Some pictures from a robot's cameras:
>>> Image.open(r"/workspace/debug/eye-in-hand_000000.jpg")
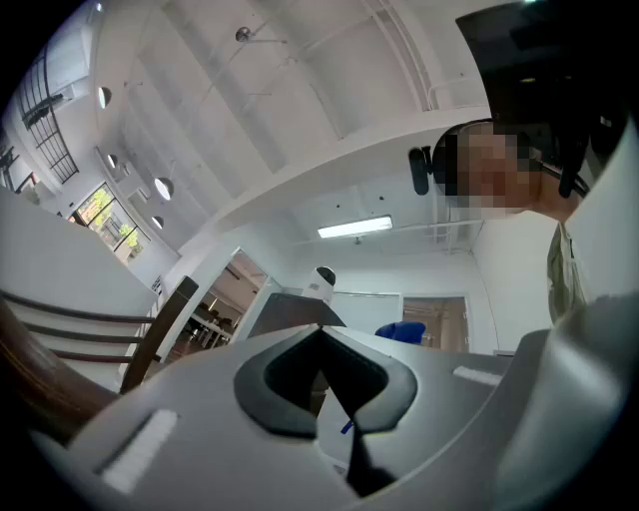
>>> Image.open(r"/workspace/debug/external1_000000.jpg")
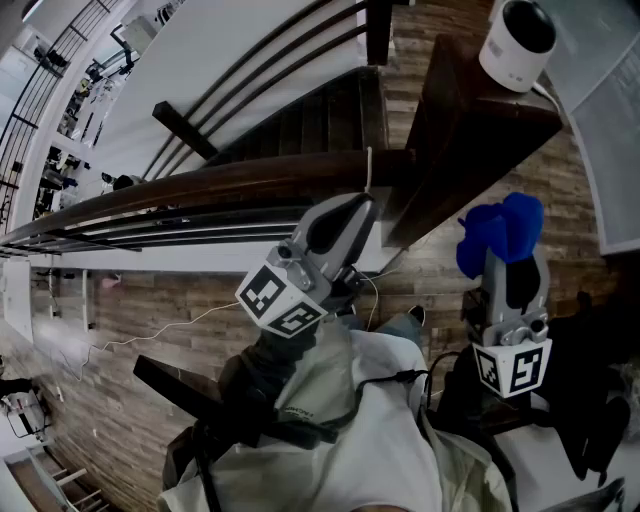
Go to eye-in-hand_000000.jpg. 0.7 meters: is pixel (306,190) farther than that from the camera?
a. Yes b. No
a

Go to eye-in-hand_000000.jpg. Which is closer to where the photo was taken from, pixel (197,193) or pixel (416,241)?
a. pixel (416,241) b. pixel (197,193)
a

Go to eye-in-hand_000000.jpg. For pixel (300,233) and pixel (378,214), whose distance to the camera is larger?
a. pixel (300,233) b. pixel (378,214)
a

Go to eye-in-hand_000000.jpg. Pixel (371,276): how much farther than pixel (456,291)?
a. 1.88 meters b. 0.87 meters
b

